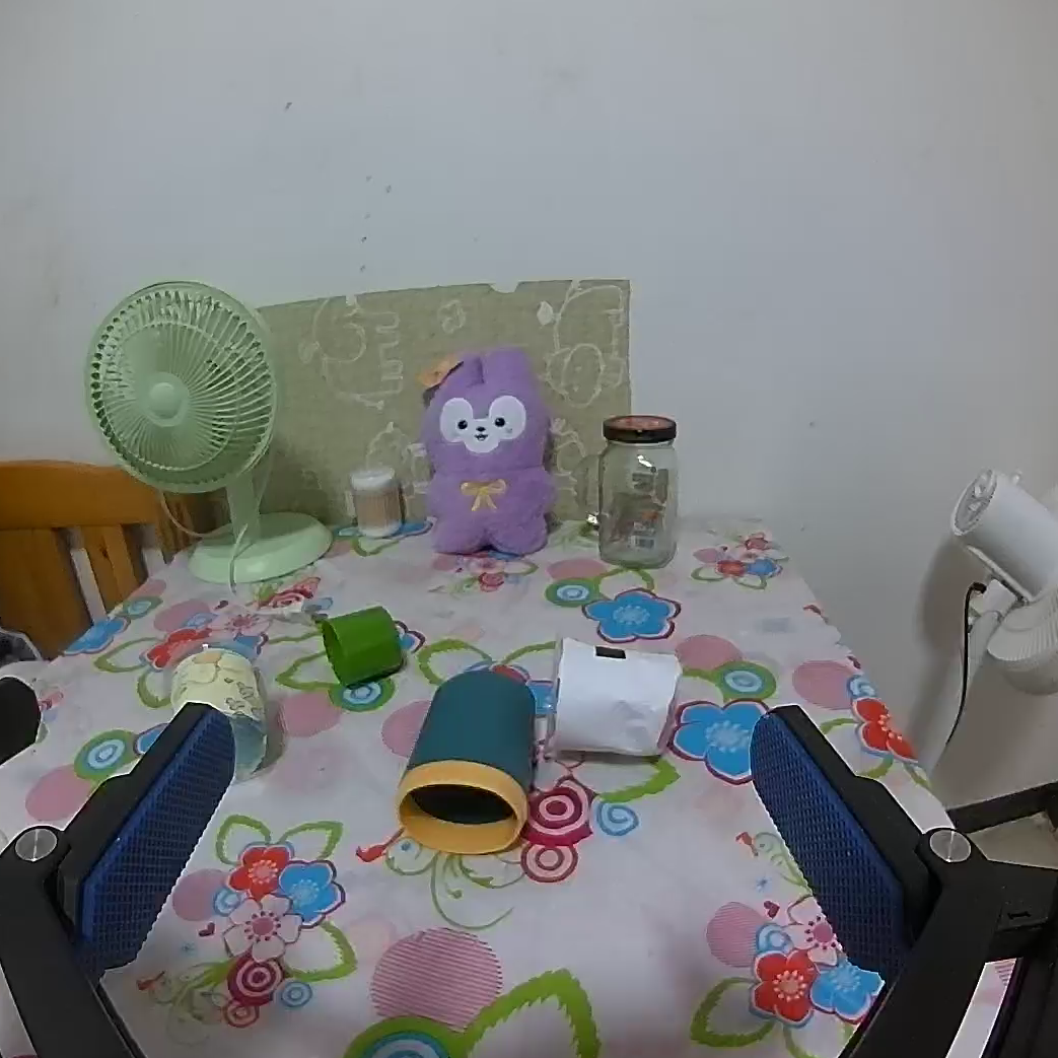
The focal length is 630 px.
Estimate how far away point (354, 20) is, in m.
0.552
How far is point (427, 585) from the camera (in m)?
0.607
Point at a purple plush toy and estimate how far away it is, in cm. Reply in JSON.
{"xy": [487, 421], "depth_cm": 64.6}
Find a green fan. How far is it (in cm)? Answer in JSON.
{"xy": [178, 370], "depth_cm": 52.1}
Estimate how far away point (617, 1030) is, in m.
0.195
